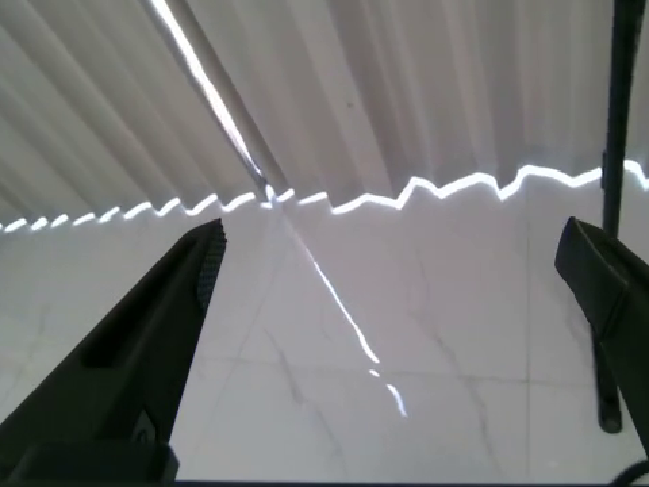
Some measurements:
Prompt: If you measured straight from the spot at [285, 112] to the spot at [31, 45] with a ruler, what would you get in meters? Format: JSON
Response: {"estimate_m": 0.77}

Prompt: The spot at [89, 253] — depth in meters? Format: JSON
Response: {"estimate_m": 1.74}

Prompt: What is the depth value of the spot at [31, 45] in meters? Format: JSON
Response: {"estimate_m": 1.33}

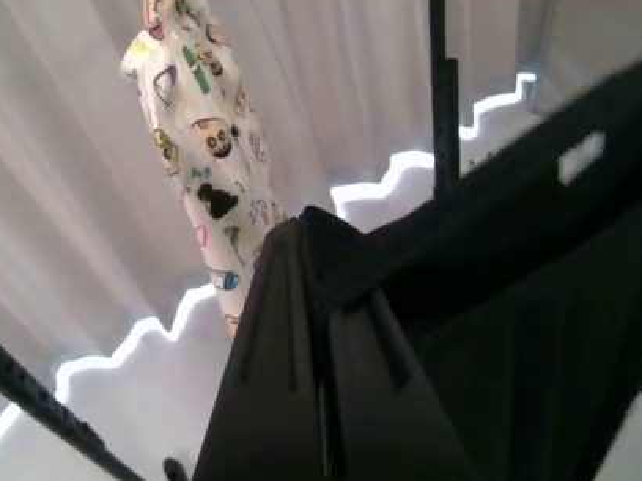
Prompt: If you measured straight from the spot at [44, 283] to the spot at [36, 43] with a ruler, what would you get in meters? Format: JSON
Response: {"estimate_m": 0.51}

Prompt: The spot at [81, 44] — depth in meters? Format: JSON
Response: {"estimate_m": 0.89}

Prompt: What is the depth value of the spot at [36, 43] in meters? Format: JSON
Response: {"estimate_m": 0.84}

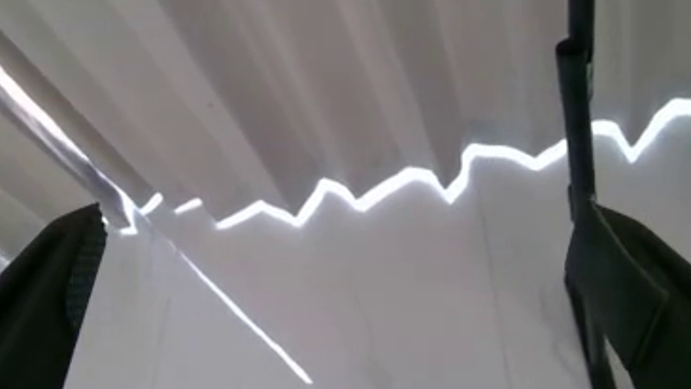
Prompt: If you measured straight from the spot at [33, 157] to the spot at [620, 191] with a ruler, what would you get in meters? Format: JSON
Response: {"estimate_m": 1.22}

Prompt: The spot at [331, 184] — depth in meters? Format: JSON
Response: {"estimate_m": 1.41}

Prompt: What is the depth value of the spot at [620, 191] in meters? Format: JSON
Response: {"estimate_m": 1.22}

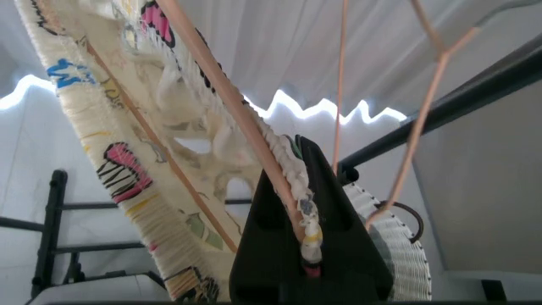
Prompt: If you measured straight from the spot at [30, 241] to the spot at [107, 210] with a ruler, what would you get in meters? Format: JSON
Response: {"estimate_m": 0.23}

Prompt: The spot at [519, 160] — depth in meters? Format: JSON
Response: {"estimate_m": 1.02}

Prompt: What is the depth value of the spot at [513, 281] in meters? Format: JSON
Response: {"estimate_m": 1.03}

